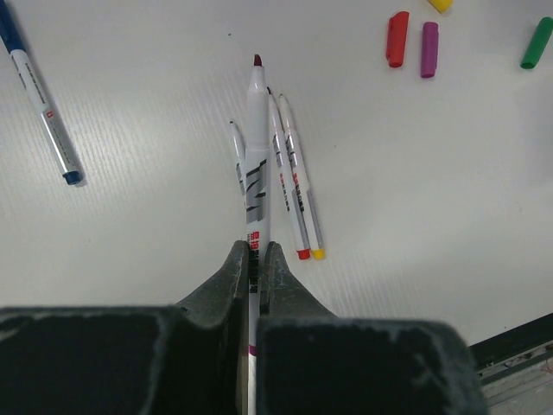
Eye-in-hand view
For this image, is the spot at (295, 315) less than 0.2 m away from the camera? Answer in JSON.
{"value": true}
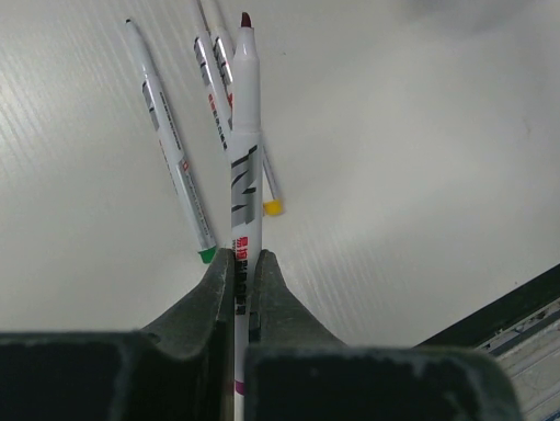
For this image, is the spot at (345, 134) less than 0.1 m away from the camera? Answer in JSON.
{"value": false}
